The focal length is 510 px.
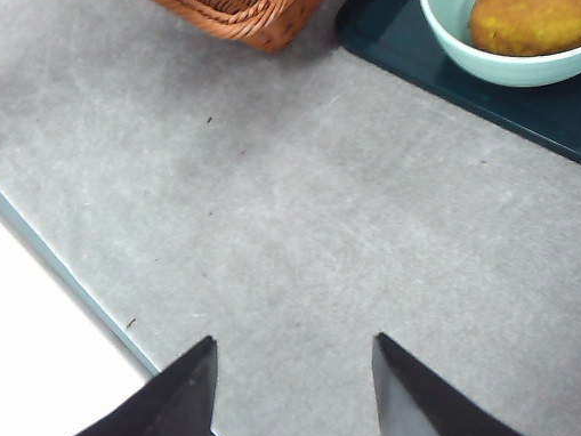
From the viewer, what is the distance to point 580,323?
0.262 metres

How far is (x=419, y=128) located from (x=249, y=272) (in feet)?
0.471

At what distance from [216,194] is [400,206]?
0.129m

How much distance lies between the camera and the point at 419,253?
30.2 cm

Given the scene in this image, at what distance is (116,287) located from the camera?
363 mm

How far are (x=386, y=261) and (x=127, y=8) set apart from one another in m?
0.336

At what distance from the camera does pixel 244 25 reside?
1.069 ft

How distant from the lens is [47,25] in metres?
0.497

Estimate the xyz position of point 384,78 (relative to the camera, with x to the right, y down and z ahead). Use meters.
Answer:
(0.064, -0.096, 0.355)

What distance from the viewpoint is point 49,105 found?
0.455 m

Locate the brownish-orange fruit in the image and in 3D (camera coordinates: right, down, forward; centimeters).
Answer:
(534,11), at (13.2, -11.2, 28.2)

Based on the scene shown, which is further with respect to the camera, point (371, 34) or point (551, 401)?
point (371, 34)

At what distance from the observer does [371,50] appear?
360 millimetres

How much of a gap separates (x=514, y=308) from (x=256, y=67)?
0.817ft

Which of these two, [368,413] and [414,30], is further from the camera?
[414,30]

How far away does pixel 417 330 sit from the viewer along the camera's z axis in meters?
0.286

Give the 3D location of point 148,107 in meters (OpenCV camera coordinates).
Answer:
(-0.113, -0.088, 0.415)

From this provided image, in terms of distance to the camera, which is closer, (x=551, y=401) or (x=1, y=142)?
(x=551, y=401)

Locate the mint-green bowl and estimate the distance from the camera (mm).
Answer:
(445, 8), 315 mm
